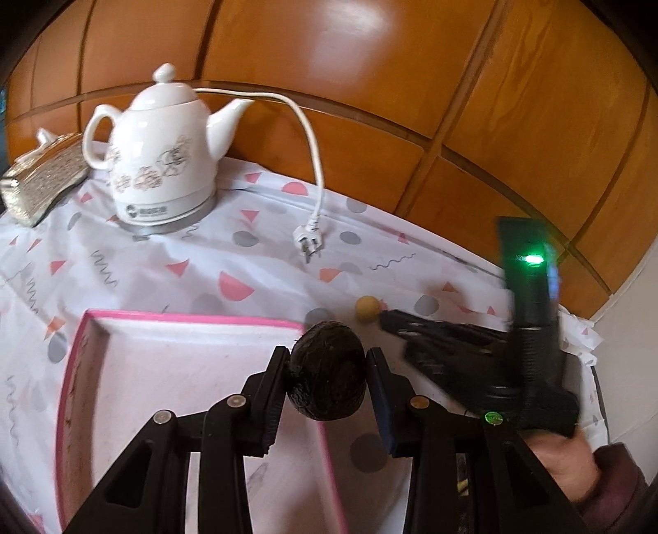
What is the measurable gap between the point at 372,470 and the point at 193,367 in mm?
157

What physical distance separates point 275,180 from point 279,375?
30.9cm

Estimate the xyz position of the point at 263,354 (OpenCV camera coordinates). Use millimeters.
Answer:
(-50, 55, 194)

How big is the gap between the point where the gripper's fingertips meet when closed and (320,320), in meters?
0.098

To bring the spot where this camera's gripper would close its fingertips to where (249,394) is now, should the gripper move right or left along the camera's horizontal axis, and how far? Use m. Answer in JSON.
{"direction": "left", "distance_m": 0.028}

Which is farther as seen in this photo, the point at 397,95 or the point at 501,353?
the point at 397,95

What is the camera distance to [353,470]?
147 mm

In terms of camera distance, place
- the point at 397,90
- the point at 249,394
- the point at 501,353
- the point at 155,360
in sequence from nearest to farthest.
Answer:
the point at 249,394 → the point at 501,353 → the point at 155,360 → the point at 397,90

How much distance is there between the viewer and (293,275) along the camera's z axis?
239mm

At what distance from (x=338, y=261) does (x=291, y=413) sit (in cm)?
18.7

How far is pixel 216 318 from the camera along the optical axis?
0.579 feet

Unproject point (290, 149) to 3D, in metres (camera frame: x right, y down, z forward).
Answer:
(-0.054, -0.207, 0.340)

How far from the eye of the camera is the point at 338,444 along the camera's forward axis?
0.160 metres

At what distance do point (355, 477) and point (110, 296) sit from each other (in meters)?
0.262

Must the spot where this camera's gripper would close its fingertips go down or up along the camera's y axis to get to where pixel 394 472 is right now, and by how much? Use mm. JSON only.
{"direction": "down", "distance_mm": 110}

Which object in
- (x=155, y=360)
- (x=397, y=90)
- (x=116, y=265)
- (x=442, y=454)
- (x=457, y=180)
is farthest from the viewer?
(x=457, y=180)

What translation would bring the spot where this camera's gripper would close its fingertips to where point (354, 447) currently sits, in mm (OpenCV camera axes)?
(21, 85, 28)

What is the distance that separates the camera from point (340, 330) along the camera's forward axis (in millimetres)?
115

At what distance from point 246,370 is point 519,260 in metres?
0.193

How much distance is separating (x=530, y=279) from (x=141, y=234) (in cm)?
35.9

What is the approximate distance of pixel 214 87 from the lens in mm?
272

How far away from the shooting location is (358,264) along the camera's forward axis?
1.019 feet

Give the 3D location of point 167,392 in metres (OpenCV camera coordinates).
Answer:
(-0.118, 0.079, 0.148)

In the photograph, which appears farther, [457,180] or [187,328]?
[457,180]

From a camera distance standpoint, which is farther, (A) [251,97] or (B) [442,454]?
(A) [251,97]

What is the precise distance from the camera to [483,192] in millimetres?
337

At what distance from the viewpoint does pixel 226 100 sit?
0.937ft
